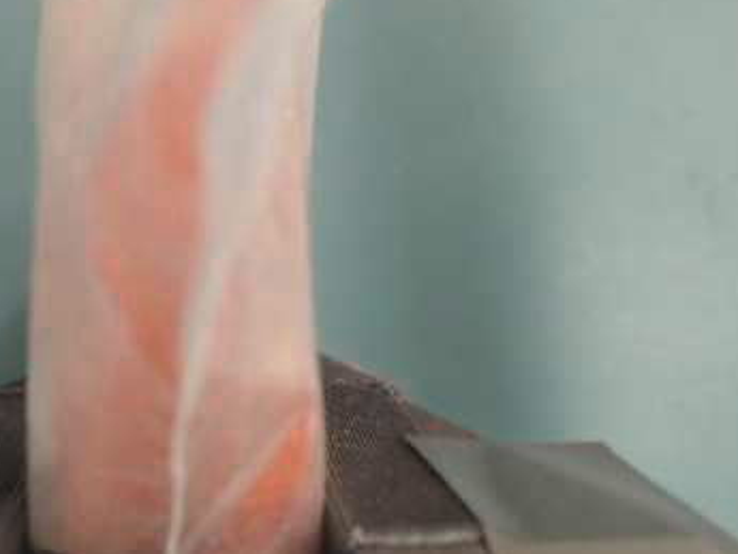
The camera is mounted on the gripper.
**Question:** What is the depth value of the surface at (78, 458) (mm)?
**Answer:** It's about 106 millimeters away.

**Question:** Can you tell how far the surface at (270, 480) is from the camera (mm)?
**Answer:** It's 107 millimeters away.

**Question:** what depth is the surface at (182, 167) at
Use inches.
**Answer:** 4.1 inches from the camera.

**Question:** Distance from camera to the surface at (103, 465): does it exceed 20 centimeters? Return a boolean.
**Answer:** false

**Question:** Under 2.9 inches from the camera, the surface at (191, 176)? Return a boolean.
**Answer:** false

